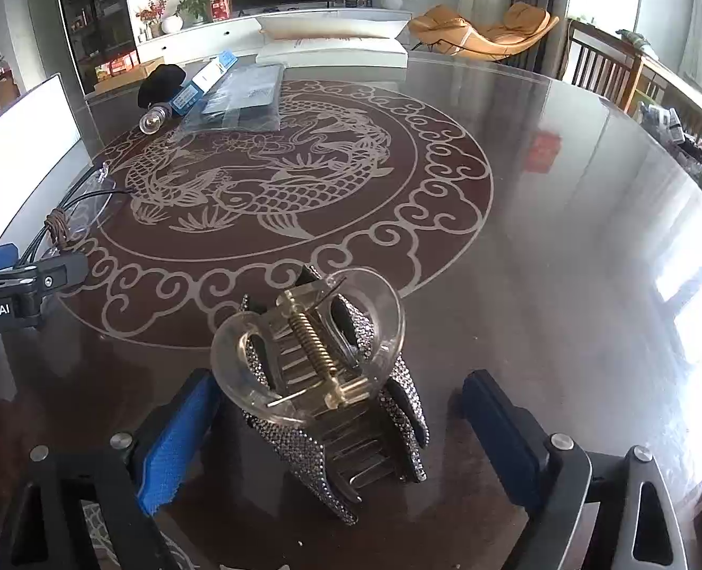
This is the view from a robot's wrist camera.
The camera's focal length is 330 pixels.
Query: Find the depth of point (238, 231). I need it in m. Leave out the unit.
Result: 0.176
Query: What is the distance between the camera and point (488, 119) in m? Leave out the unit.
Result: 0.285
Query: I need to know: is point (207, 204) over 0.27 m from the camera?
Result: No.
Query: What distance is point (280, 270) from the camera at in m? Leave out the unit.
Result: 0.159
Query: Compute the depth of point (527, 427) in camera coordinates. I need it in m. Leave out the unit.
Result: 0.076
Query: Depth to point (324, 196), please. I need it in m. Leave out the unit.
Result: 0.195
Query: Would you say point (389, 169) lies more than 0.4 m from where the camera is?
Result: No.
